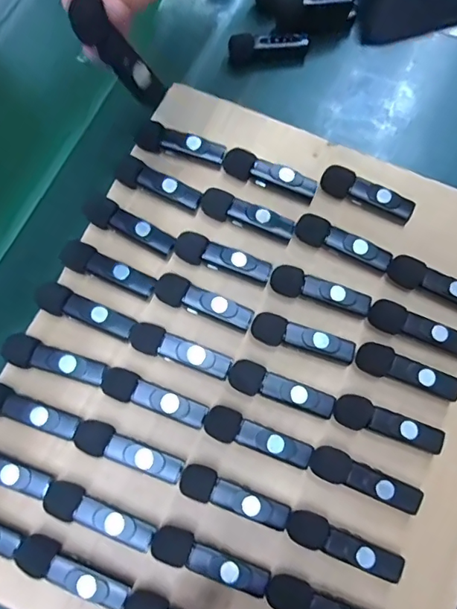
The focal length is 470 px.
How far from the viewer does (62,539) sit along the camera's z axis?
0.830 feet

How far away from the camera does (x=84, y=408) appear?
0.927 feet

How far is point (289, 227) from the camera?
0.315 meters

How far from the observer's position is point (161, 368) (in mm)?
292

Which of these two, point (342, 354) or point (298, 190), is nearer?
point (342, 354)

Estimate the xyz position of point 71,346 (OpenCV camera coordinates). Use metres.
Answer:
(-0.100, 0.027, 0.297)

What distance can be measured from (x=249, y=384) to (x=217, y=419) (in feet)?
0.093

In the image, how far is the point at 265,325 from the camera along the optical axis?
0.957ft

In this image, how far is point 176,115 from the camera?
367mm

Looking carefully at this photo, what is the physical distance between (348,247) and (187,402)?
142 mm

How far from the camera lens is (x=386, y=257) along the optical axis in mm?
305

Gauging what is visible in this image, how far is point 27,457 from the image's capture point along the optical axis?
27.0 centimetres

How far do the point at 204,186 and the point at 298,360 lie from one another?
14.1 cm

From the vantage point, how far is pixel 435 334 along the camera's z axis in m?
0.284

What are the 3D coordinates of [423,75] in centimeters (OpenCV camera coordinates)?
(15.5, -18.0, 38.1)

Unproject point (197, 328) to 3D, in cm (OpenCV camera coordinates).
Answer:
(-2.0, 1.6, 30.2)

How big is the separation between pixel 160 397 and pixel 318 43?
1.031 ft

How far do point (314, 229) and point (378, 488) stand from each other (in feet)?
0.543

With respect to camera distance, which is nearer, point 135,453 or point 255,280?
point 135,453

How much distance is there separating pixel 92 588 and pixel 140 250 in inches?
7.97

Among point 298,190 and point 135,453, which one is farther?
point 298,190
